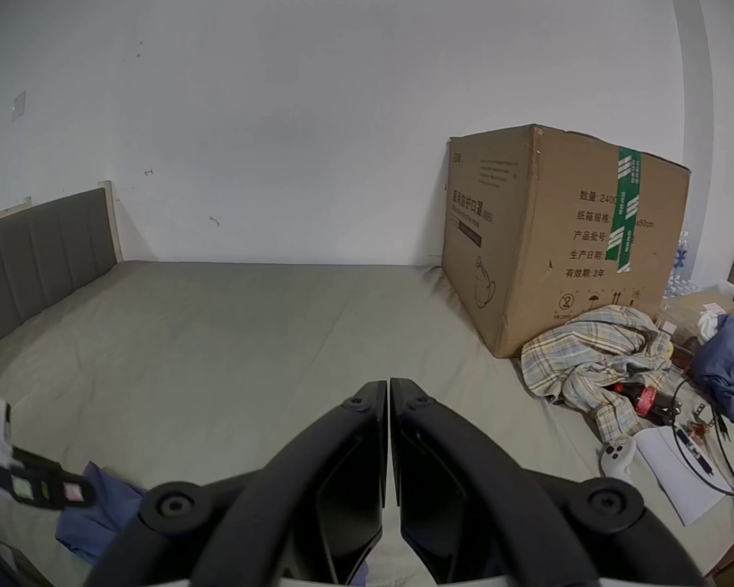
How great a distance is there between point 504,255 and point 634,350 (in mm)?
381

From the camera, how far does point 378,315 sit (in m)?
0.814

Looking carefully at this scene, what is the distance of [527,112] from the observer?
908 mm

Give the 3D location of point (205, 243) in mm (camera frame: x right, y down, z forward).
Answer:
(-691, -192, 1154)

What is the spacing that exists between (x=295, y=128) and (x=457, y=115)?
605 mm

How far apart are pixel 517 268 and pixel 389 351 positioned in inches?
12.85

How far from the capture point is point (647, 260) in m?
0.519

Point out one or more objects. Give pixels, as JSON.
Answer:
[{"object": "shirt", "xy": [101, 511]}]

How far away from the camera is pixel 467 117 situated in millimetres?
935

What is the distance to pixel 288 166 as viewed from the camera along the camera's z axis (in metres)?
1.026

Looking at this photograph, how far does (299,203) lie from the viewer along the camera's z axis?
108.5 centimetres

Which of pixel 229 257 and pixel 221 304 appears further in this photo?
pixel 229 257

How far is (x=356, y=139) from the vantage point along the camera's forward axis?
984mm

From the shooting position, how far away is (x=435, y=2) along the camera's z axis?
0.727 m

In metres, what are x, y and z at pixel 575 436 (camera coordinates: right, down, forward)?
(0.349, 0.263, 0.402)

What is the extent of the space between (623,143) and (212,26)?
74.20 inches

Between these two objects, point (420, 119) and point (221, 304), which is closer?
point (221, 304)

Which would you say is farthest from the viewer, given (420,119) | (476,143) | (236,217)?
(236,217)
